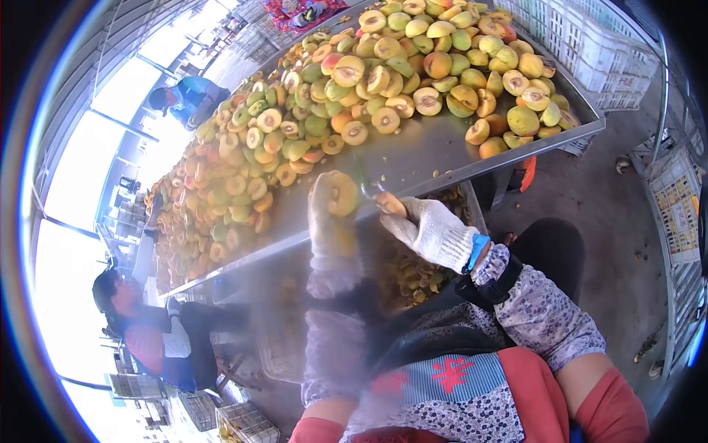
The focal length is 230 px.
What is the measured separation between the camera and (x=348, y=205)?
1.033ft

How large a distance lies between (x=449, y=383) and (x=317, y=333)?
0.19 metres

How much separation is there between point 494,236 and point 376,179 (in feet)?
1.48

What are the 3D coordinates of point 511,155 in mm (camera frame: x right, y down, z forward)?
(228, -117, 310)

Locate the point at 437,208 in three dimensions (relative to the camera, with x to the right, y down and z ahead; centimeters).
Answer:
(8.2, -2.2, 28.0)

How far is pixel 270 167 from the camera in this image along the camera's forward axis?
0.54 m

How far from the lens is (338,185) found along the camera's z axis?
0.32 meters

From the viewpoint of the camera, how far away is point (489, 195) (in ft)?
1.96

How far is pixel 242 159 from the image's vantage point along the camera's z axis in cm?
53.1

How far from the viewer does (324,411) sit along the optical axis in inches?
8.74

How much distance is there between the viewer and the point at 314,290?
0.31 meters

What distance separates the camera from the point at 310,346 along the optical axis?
0.957 feet

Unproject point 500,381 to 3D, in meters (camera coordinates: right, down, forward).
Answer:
(0.132, 0.160, 0.166)

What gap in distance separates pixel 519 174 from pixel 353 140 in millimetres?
443

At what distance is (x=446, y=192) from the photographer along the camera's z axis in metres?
0.65
